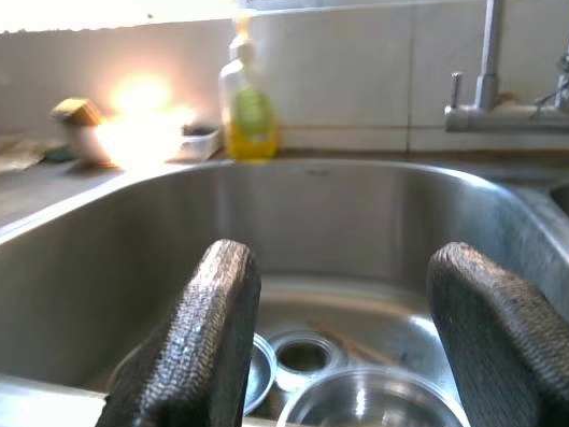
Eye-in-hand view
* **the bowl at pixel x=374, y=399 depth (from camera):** 40.9 cm
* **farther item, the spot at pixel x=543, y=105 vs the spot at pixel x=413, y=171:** the spot at pixel x=413, y=171
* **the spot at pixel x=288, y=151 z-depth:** 63.2 cm
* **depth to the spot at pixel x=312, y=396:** 40.1 cm
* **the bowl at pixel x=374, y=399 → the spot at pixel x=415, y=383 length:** 4.2 cm
